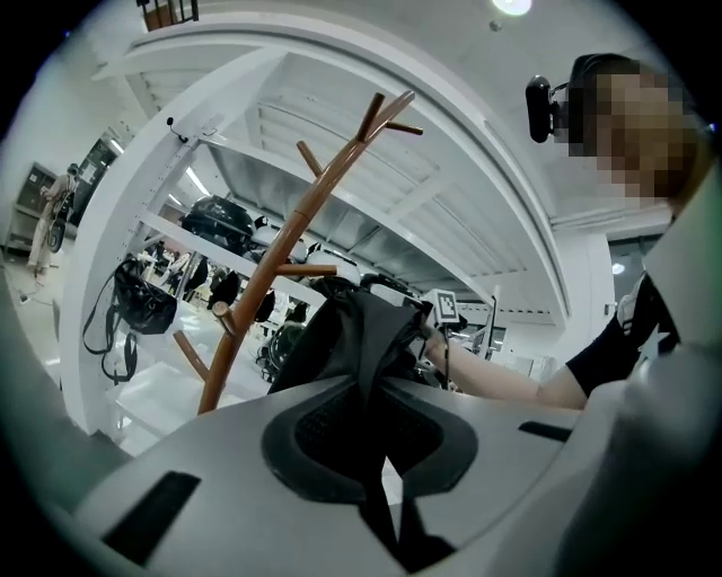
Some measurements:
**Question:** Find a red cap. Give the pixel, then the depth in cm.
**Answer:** There isn't a red cap in this view.

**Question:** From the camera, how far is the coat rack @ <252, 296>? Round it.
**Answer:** About 22 cm.

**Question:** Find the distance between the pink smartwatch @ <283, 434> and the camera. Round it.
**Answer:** I can't find the pink smartwatch in this picture.

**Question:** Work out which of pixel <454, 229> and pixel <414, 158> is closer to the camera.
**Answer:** Pixel <414, 158>.

